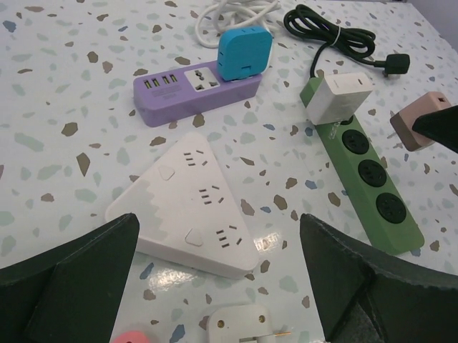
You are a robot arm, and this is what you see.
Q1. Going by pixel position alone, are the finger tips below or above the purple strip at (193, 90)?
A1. The finger tips appear below the purple strip at (193, 90) in the shot.

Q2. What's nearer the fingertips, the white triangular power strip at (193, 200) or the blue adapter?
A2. I'd say the white triangular power strip.

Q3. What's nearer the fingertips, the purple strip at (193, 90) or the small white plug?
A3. I'd say the small white plug.

